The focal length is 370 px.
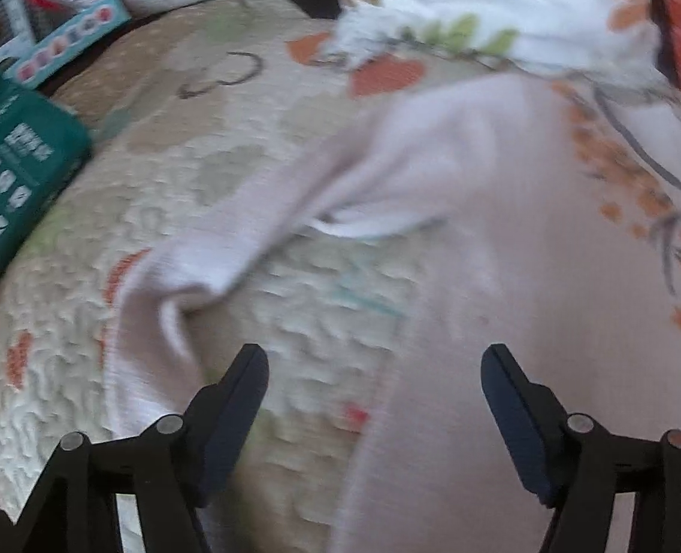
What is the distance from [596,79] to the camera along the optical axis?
0.280 m

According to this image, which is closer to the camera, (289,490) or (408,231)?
(289,490)

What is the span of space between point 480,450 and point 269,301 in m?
0.124

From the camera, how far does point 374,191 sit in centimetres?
23.1

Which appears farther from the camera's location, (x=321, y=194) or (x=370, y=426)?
(x=321, y=194)

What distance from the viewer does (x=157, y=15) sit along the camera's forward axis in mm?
419

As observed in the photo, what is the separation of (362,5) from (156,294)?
0.361 m

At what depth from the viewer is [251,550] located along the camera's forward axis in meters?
0.114

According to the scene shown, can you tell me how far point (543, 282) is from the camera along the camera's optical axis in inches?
6.92

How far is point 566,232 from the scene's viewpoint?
19.3cm

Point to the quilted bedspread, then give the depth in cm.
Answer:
(284,304), 18.7 cm

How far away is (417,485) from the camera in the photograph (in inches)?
5.02

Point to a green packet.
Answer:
[2, 173]

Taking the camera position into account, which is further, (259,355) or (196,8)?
(196,8)

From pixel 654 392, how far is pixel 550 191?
14.7cm

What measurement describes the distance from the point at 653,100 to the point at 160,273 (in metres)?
0.485

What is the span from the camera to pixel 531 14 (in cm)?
26.3

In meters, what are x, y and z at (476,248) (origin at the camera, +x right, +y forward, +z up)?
(0.076, 0.196, 0.015)

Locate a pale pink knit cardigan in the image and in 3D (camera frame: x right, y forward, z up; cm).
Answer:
[589,329], at (12.5, 15.5, -2.9)

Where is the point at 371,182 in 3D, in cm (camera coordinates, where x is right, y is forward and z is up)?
(2.0, 23.6, 6.2)
